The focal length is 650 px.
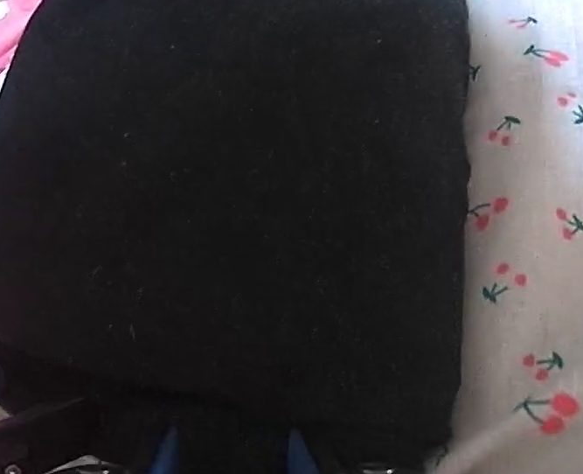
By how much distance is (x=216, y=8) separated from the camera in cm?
24.5

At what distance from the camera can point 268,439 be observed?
16.8 centimetres

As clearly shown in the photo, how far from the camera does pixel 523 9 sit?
0.25 m

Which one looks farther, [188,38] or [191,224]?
[188,38]

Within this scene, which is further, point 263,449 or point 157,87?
point 157,87

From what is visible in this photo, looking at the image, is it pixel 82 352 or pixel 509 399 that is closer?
pixel 509 399

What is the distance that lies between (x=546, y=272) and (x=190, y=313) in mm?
105

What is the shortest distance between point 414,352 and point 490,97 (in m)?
0.10

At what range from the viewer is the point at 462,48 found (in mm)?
221

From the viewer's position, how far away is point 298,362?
0.560 ft

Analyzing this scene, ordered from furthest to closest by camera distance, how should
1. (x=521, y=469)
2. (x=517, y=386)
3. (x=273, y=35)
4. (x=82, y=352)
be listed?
(x=273, y=35)
(x=82, y=352)
(x=517, y=386)
(x=521, y=469)

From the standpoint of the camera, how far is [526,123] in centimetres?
20.8

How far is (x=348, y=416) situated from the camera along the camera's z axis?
16.0 cm

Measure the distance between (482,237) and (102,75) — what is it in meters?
0.16

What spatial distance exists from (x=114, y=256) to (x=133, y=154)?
40 millimetres

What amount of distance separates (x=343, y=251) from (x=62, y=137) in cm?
12.6

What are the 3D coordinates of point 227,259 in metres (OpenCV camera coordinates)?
(-0.019, 0.007, 0.193)

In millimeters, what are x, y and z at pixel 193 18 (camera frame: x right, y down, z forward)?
(-37, -87, 246)

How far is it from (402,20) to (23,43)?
0.591ft

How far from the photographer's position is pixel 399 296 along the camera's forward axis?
6.86 inches

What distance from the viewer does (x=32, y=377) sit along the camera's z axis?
206 millimetres

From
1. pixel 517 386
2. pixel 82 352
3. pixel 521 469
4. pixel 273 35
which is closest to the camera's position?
pixel 521 469

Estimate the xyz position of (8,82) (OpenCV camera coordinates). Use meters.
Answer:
(-0.129, -0.074, 0.275)
